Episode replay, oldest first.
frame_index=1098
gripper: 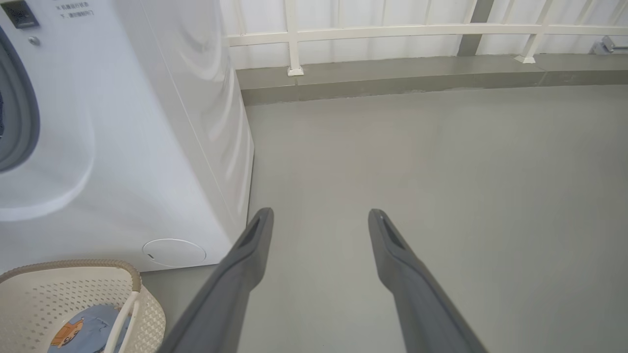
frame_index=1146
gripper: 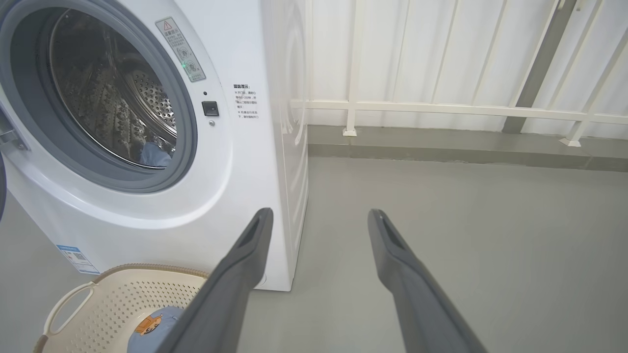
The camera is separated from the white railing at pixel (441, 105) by 1169 millimetres.
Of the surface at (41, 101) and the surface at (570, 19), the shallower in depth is the surface at (41, 101).
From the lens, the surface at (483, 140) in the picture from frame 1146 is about 1210 millimetres away.
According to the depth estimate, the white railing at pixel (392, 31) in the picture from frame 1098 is 1031 millimetres from the camera.
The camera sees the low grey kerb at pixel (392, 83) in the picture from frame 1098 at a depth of 1042 millimetres.
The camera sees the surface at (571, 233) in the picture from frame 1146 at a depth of 759 millimetres.
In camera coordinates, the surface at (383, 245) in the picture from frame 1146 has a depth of 88 millimetres.
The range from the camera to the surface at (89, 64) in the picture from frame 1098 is 222 millimetres.
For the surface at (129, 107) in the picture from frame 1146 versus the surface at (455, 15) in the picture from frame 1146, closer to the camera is the surface at (129, 107) in the picture from frame 1146.
